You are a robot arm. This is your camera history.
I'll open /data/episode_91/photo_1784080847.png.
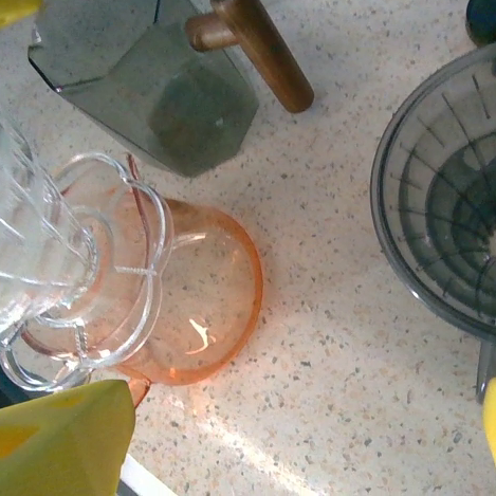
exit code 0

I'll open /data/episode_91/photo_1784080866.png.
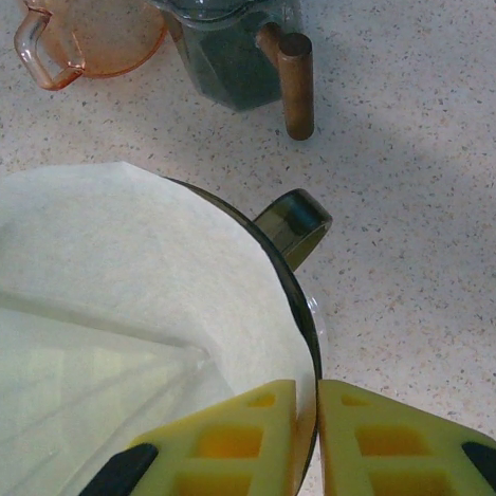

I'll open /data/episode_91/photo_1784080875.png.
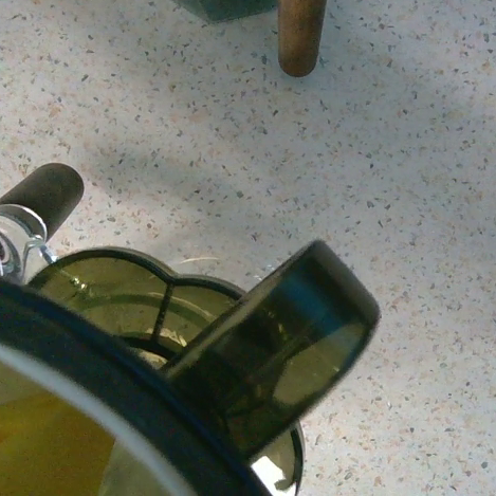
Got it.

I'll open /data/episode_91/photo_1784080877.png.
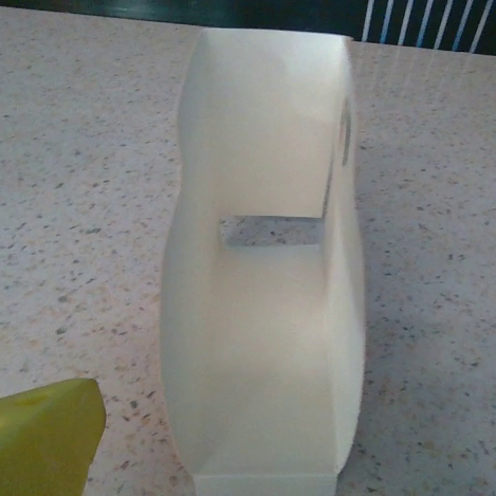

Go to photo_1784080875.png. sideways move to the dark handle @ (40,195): 0.09 meters to the left
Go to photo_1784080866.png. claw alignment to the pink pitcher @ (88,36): 0.17 meters to the left / 0.08 meters up
